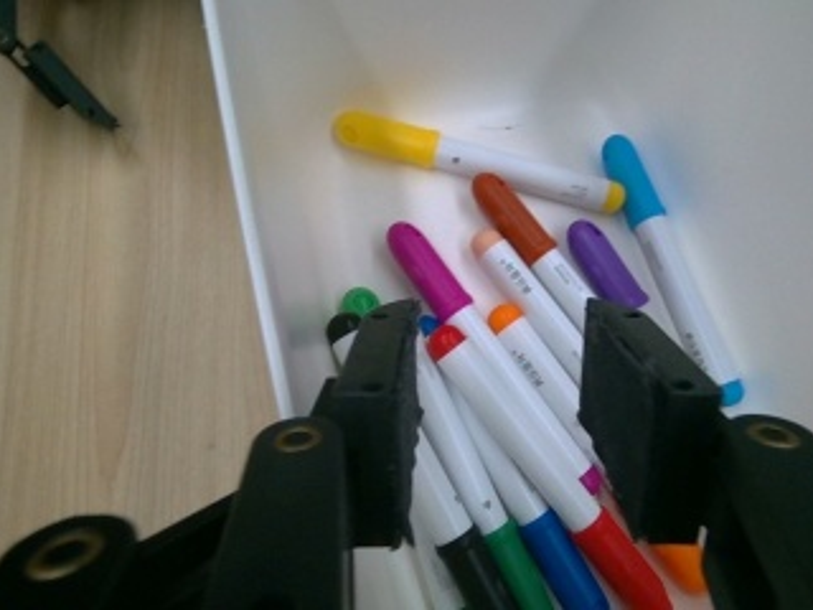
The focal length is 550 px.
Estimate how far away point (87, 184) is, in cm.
24.4
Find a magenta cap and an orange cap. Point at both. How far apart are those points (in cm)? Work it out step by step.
Magenta cap: pixel (440, 291), depth ≈ 22.3 cm
Orange cap: pixel (501, 204), depth ≈ 24.0 cm
Difference across the image ≈ 4.6 cm
Depth difference = 24.0 - 22.3 = 1.7 cm
Straight-line distance = √(difference across the image² + depth difference²) = √(4.6² + 1.7²) = 4.9 cm
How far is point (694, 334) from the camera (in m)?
0.238
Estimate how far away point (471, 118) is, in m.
0.270
